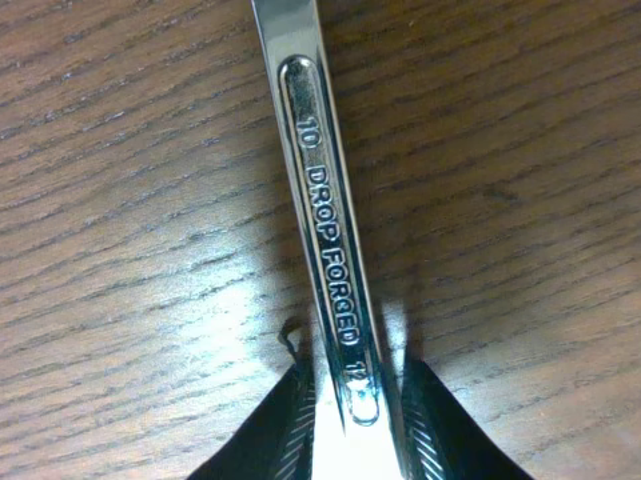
Prompt: How far from the camera would you say point x=281, y=134 is in mm?
Response: 76 millimeters

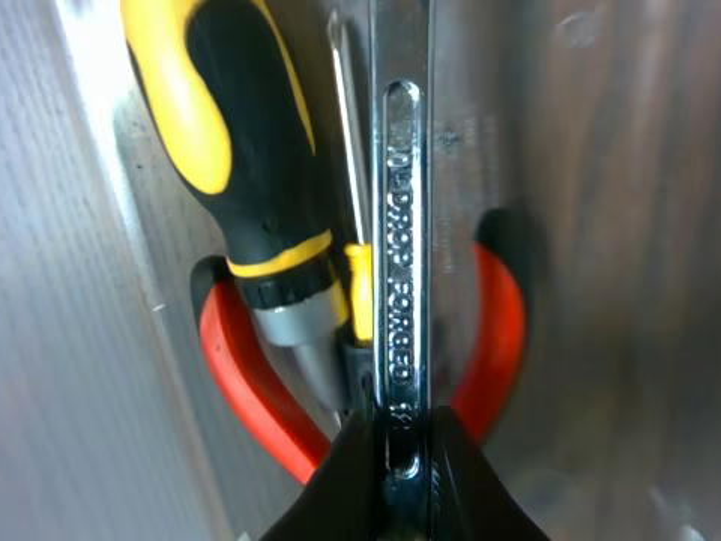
Prompt: How far from the camera would you say point x=491, y=266 is in mm?
Response: 107 millimeters

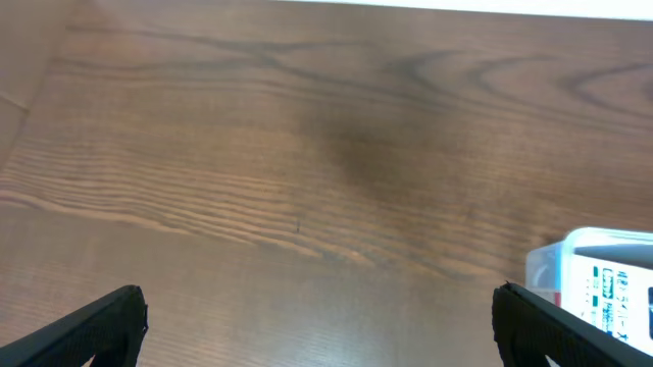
Prompt: How far from the camera would you say point x=398, y=98 is in mm?
Response: 417 millimeters

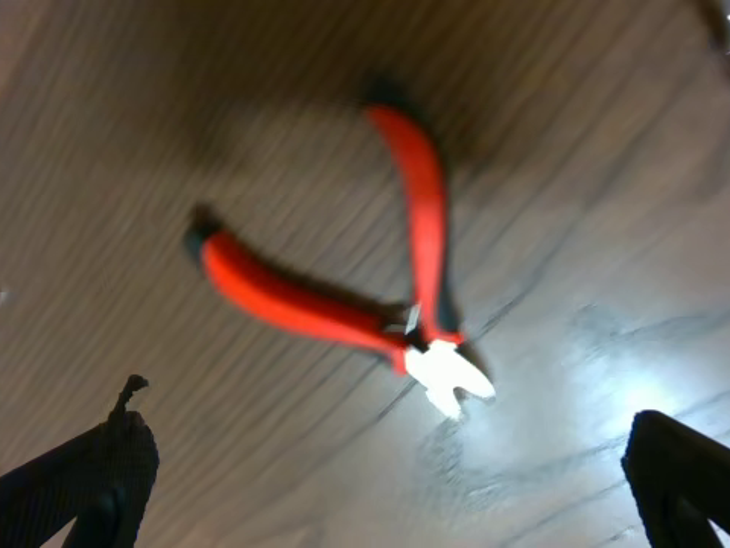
Prompt: How far from the camera would you say point x=204, y=247 is in mm?
Response: 161 millimeters

